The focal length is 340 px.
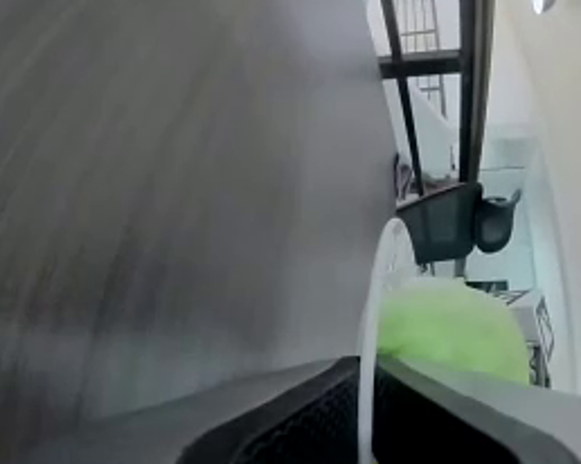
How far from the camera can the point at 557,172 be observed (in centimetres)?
344.3

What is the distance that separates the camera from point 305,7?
1.005ft

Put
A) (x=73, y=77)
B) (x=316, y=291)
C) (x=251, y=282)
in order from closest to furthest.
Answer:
(x=73, y=77) → (x=251, y=282) → (x=316, y=291)

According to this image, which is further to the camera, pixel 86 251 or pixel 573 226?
pixel 573 226

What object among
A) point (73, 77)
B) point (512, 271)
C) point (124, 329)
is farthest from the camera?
point (512, 271)

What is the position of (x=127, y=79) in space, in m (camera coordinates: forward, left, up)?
(0.137, 0.073, 0.063)

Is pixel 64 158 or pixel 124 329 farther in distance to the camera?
pixel 124 329

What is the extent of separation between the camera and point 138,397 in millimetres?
143

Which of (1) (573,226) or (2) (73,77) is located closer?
(2) (73,77)

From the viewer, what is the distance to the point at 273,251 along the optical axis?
0.856ft

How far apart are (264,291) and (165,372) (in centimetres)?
10.0

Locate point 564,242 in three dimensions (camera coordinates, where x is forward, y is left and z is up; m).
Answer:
(3.262, -3.238, -0.205)

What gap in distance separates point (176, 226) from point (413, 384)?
0.424 feet

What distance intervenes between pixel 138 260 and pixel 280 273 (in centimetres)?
13.7

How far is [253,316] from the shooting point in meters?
0.233

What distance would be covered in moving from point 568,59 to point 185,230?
5.514 m

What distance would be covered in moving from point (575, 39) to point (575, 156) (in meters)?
1.827

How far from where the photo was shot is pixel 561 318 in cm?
323.0

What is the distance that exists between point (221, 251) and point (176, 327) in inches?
2.05

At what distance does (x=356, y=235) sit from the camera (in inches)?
19.28

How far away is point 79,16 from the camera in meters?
0.111

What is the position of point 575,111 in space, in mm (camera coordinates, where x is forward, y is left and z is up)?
(3274, -3678, 1542)

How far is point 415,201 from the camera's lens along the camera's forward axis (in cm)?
96.5
